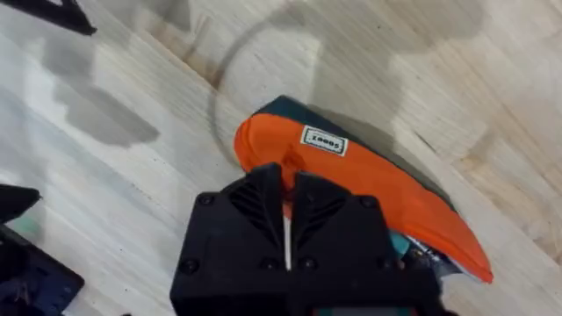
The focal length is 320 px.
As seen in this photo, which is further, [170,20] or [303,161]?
[170,20]

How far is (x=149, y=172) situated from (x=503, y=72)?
335 millimetres

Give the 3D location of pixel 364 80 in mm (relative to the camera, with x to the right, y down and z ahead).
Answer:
(69, -63, 277)

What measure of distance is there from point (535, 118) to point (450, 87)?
79 millimetres

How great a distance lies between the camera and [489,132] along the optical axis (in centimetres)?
28.2

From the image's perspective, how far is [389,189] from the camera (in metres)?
0.235

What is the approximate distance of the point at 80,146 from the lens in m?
0.323

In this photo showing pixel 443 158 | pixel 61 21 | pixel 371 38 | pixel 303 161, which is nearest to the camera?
pixel 61 21

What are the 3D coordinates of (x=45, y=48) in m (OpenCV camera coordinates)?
(-0.219, -0.096, 0.292)

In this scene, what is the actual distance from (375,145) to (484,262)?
12.4 centimetres

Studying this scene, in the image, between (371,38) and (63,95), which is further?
(63,95)

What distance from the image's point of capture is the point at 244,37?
27.4 centimetres

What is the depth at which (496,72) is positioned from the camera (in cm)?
26.6

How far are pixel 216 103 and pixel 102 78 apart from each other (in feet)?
0.357

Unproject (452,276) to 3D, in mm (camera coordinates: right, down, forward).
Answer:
(175, 128, 335)

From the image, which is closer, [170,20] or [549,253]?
[170,20]

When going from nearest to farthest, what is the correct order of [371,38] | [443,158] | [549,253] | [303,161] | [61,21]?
[61,21]
[303,161]
[371,38]
[443,158]
[549,253]

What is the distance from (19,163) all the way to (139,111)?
151 mm

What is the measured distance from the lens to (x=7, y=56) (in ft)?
0.978

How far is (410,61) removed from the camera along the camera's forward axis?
0.269 meters

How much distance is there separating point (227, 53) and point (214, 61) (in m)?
0.014

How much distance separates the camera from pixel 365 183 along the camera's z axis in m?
0.233

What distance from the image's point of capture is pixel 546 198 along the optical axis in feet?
0.977
